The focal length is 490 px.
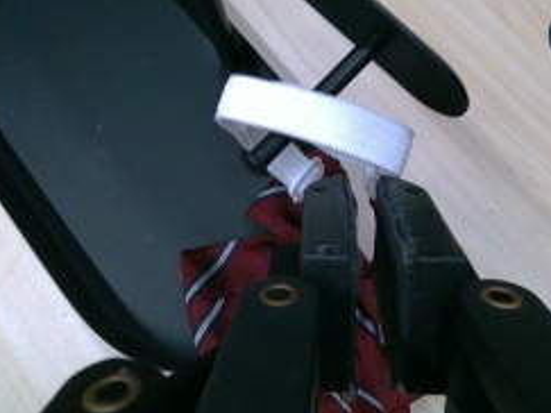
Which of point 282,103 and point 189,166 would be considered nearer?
point 282,103

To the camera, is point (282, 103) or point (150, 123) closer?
point (282, 103)

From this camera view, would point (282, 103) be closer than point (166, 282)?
Yes

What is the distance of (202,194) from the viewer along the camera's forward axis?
0.289m

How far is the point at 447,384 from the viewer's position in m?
0.075

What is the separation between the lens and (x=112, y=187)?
0.292 metres

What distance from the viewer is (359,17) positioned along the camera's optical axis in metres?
0.107

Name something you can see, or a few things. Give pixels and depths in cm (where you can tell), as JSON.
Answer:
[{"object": "bow tie", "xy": [223, 271]}, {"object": "bar", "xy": [343, 21], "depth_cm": 11.4}]

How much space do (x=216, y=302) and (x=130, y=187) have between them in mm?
87

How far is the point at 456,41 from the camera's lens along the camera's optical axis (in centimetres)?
29.9

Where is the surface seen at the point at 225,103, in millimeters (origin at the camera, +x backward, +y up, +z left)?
(-112, 23, 11)

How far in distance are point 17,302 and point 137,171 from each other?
0.096 metres

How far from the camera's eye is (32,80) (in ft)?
1.004

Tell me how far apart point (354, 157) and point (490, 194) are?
0.223 m

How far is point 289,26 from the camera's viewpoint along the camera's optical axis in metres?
0.306

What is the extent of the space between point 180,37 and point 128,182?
0.096m

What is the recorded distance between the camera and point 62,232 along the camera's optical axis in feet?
0.950

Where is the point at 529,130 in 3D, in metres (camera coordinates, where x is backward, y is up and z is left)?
(-0.287, 0.046, -0.155)
